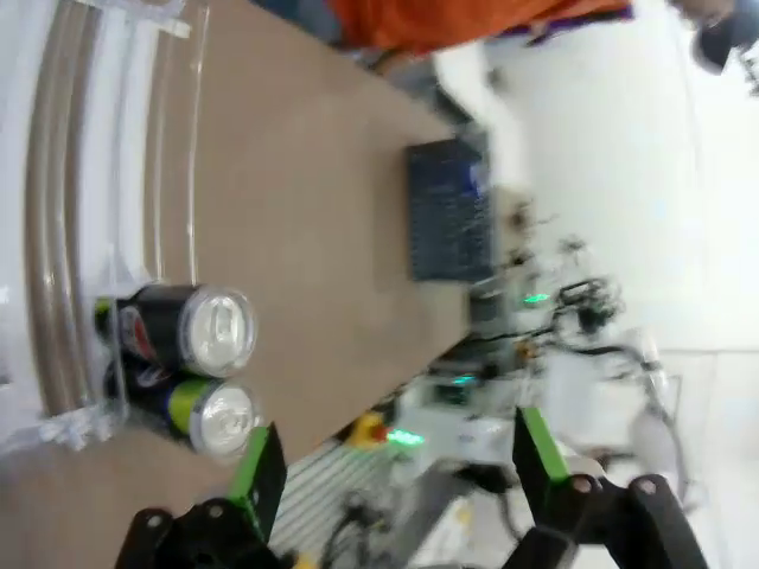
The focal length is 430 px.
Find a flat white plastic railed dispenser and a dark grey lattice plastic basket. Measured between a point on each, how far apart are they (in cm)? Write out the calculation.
Flat white plastic railed dispenser: at (113, 178), depth ≈ 29.8 cm
Dark grey lattice plastic basket: at (450, 213), depth ≈ 81.0 cm
Difference in the image plane ≈ 35.8 cm
Depth difference = 81.0 - 29.8 = 51.2 cm
Straight-line distance = √(difference in the image plane² + depth difference²) = √(35.8² + 51.2²) = 62.5 cm
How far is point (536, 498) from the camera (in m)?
0.108
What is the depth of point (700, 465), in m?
3.606
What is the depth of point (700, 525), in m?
2.593
